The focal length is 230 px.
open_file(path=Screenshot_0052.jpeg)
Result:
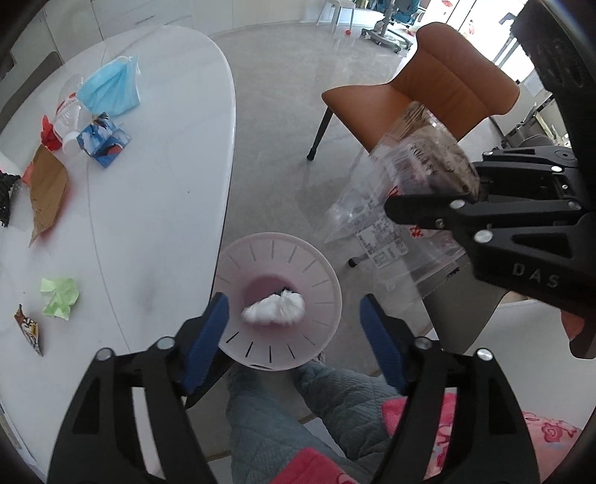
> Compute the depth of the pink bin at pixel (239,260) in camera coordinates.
47.4 cm.
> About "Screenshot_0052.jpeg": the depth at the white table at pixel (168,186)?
19.2 cm.
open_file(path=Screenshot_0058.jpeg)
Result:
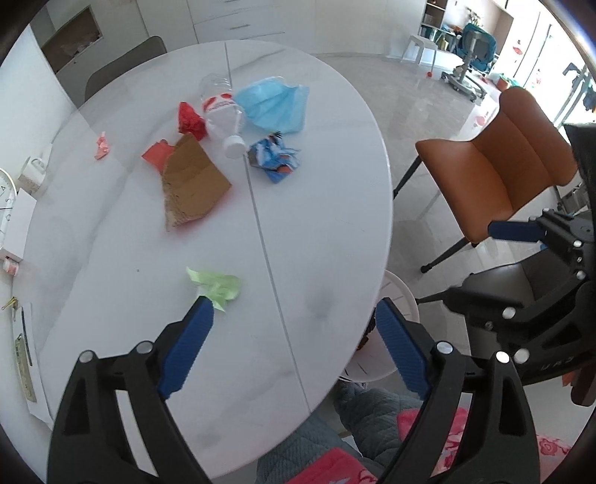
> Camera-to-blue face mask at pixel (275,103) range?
29.9 cm.
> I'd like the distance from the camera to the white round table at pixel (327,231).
26.9 cm.
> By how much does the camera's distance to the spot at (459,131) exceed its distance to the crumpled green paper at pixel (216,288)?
120.3 cm.
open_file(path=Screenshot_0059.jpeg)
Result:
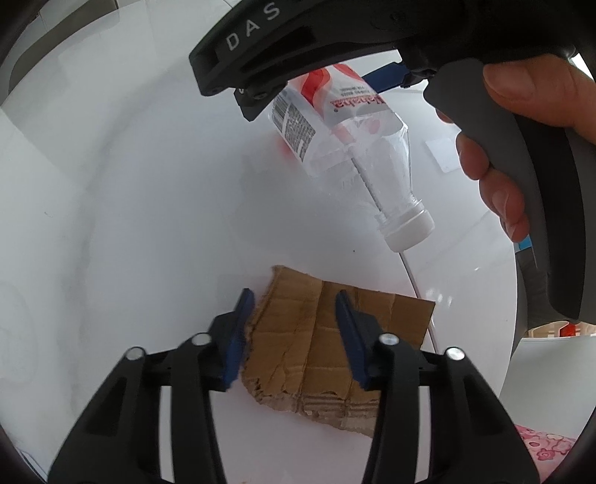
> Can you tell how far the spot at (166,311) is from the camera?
9.7 cm.
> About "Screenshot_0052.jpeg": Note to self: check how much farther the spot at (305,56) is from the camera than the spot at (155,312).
124.9 cm.
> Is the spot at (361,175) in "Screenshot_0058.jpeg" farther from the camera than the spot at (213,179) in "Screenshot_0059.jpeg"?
Yes.
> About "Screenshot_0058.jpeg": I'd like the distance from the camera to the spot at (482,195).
63.2 cm.
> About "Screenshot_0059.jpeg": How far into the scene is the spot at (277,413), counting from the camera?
9.7 cm.
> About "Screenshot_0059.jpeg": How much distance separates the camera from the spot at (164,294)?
9.8 cm.
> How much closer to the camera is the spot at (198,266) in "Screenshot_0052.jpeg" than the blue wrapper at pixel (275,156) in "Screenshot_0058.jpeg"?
11.0 cm.
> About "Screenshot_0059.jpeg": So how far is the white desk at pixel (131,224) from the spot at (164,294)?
4.4 cm.
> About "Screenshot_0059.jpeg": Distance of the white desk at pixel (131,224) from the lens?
10.1 cm.
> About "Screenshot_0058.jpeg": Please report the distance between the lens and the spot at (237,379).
21.0 cm.
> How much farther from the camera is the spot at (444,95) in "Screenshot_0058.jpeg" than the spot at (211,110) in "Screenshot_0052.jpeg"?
142.7 cm.
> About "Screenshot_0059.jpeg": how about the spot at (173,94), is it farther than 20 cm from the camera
No.
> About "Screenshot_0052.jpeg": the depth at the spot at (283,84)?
125.6 cm.
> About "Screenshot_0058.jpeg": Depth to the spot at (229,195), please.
29.1 cm.
